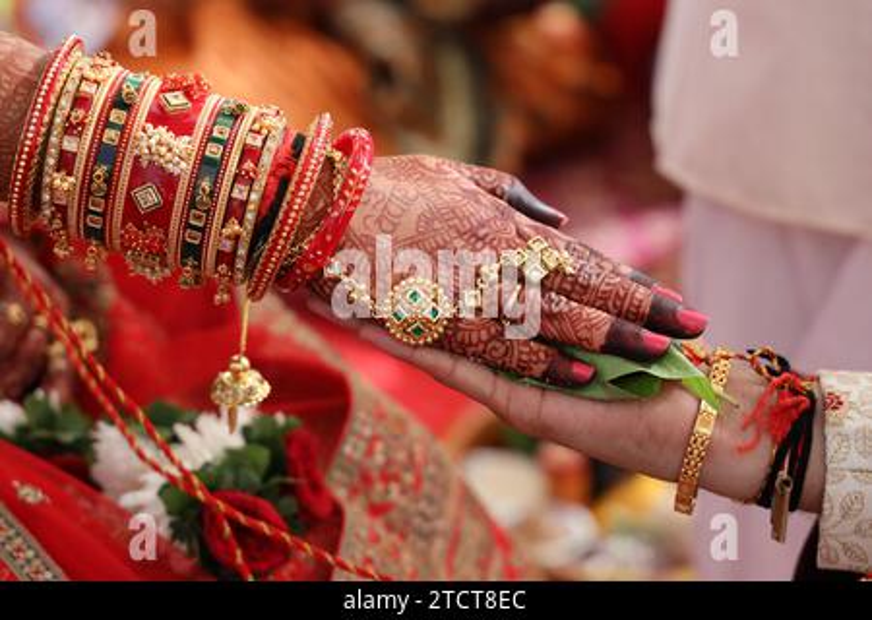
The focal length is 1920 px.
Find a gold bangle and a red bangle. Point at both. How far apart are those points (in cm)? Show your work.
Gold bangle: pixel (700, 438), depth ≈ 63.9 cm
Red bangle: pixel (37, 134), depth ≈ 61.7 cm
Difference in the image plane ≈ 23.7 cm
Depth difference = 63.9 - 61.7 = 2.2 cm
Total distance = sqrt(difference in the image plane^2 + depth difference^2) = sqrt(23.7^2 + 2.2^2) = 23.8 cm
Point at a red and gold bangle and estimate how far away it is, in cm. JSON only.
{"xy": [84, 136], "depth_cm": 61.9}
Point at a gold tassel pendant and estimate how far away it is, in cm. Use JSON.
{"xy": [239, 380], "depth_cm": 65.3}
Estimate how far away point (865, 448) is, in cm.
63.3
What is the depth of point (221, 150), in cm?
62.0
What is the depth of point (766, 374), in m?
0.653
